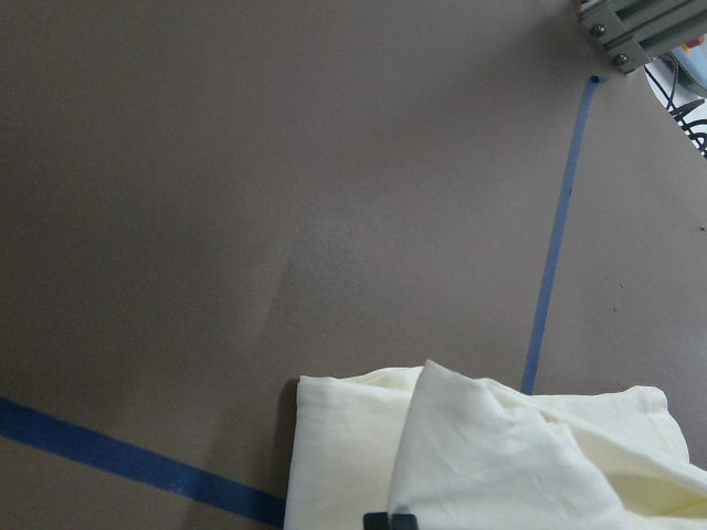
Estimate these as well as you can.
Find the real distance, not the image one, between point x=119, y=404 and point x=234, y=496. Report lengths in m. ~0.054 metres
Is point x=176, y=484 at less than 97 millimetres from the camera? No
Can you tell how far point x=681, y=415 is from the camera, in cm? ~38.9 centimetres
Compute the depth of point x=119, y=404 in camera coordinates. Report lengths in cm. ~17.2 centimetres
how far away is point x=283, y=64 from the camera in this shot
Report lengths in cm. ~23.1 centimetres
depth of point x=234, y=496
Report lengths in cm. ~18.9 centimetres
